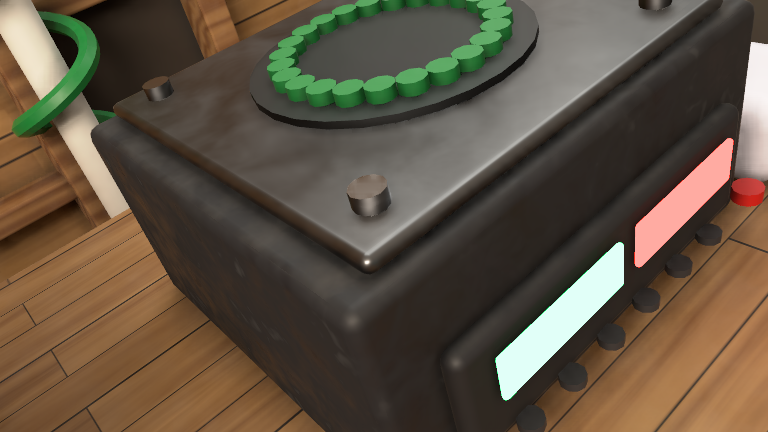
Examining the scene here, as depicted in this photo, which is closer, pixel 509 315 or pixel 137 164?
pixel 509 315

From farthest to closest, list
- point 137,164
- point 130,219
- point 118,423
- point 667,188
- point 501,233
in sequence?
1. point 130,219
2. point 118,423
3. point 137,164
4. point 667,188
5. point 501,233

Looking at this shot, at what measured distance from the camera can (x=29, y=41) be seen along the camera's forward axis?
1090 mm

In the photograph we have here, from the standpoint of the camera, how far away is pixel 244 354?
65.6 cm

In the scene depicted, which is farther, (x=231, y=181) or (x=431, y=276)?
(x=231, y=181)

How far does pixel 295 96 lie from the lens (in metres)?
0.525

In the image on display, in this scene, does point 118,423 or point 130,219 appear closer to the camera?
point 118,423

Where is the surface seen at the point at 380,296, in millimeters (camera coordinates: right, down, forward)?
(-2, 45, 363)

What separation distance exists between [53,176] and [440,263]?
3.953 feet

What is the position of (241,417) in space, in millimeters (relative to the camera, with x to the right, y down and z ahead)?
(-131, 185, 594)

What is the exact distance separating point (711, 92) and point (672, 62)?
0.076 metres

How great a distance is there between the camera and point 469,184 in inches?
15.78

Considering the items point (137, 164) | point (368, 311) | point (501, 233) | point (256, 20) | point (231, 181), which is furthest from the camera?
point (256, 20)

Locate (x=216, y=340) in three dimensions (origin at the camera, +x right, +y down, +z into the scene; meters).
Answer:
(-0.176, 0.131, 0.681)

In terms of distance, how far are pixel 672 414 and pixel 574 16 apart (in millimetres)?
335

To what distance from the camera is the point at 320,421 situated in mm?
539

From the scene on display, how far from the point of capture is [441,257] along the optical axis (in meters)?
0.382

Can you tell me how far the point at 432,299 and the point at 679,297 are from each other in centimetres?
31.7

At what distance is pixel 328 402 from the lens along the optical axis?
477mm

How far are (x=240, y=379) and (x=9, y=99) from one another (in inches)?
37.75

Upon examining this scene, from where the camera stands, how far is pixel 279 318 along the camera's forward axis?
44.9 centimetres

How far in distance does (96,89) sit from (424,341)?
1.215 metres

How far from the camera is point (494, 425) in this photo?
1.492 feet
